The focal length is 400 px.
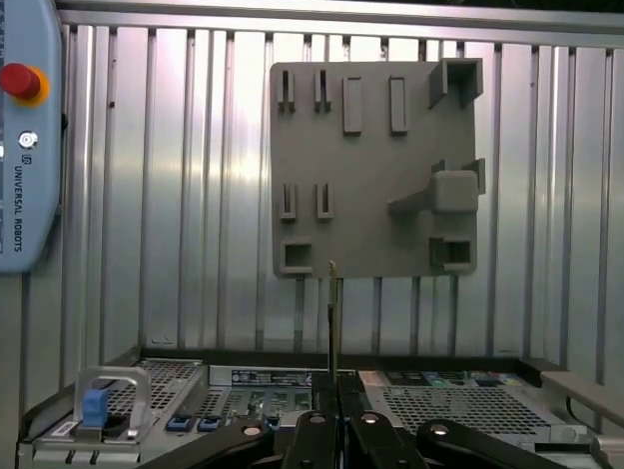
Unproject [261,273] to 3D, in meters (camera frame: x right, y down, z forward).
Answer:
(-0.052, 0.040, 0.403)

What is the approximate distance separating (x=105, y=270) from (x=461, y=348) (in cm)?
37.4

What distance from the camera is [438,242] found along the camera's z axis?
383 millimetres

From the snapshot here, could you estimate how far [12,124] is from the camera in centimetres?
36.3

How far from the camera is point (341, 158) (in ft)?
1.308

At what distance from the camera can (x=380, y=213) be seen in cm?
40.0

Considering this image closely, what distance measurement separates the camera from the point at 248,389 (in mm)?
370

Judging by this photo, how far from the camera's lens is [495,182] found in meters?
0.411

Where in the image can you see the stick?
(333, 315)

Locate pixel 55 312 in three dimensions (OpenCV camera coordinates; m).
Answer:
(-0.261, 0.079, 0.395)

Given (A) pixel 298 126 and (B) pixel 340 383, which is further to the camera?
(A) pixel 298 126

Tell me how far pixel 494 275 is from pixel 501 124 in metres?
0.157

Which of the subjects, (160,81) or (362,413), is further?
(160,81)

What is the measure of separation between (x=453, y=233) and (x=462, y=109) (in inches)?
4.99

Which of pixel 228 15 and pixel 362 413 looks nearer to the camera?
pixel 362 413

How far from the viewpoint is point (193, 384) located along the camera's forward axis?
33.0 centimetres

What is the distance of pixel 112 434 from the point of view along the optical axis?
0.241 meters

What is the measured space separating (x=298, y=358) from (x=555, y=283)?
27.8 centimetres
